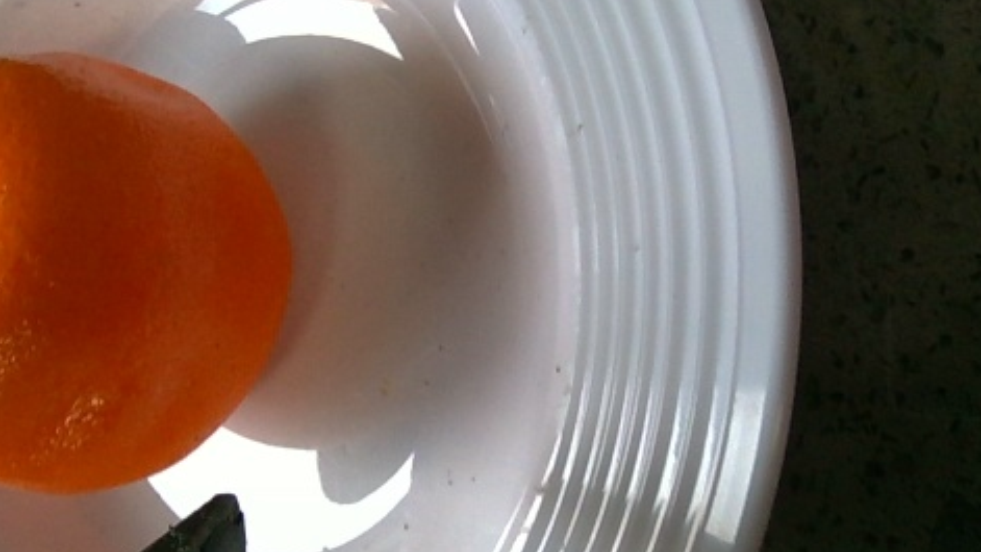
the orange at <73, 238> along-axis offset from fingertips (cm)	3
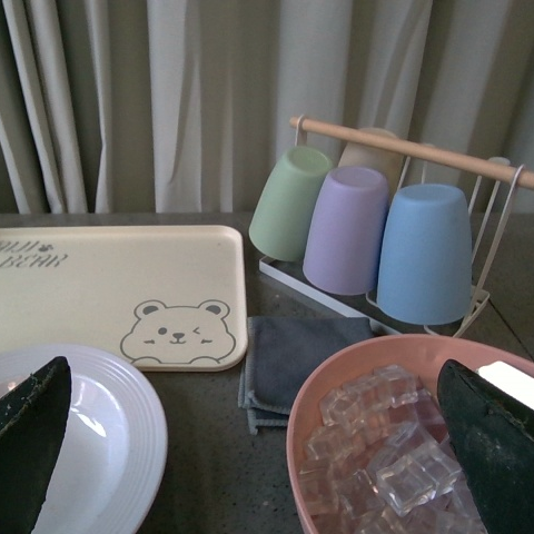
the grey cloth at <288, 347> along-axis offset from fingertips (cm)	25
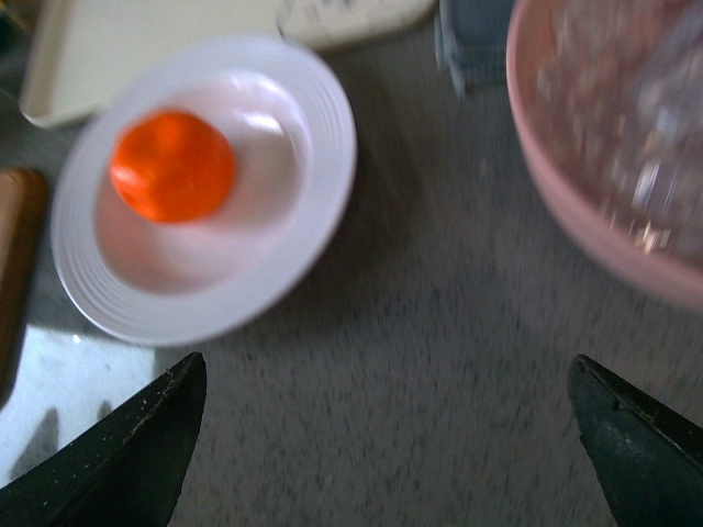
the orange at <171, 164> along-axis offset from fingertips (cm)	17
